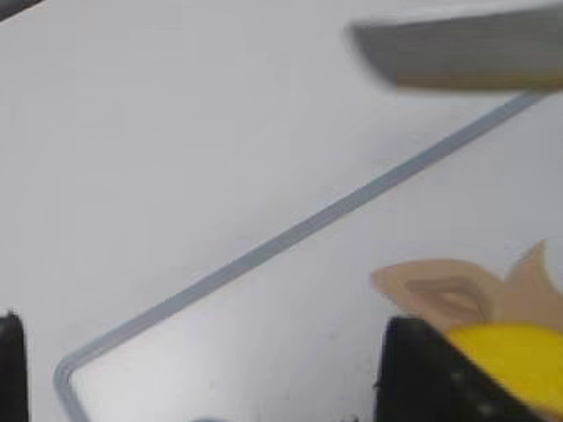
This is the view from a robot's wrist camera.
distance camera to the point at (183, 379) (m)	0.391
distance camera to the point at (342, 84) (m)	0.438
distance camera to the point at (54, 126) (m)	0.429
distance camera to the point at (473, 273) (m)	0.408
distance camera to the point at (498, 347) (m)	0.368
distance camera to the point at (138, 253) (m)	0.411
